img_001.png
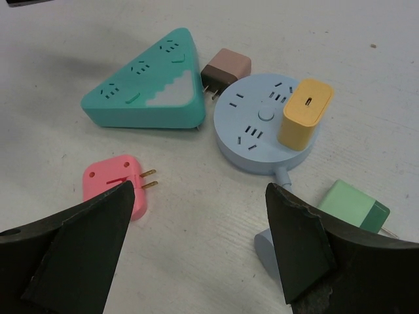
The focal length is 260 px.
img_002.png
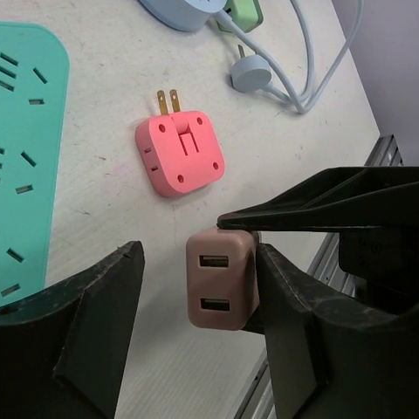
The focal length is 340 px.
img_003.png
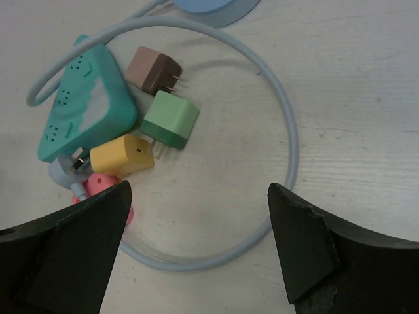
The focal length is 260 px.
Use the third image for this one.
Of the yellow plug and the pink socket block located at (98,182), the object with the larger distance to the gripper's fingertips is the pink socket block.
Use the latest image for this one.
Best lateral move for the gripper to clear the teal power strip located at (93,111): right.
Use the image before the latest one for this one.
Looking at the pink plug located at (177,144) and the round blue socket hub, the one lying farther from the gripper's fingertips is the round blue socket hub.
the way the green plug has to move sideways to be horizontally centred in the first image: left.
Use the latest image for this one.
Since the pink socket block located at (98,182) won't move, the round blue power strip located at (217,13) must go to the left in the image to meet it.
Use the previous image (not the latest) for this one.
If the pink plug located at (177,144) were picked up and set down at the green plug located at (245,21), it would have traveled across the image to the right.
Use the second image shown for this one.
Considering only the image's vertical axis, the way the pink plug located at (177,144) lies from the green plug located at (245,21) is down.
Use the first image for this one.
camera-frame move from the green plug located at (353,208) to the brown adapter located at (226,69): 95 mm to the left, 135 mm up and 75 mm forward
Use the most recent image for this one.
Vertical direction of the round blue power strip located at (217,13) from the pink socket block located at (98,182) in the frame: up
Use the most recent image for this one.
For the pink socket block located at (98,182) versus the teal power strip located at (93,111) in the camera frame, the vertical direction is down.
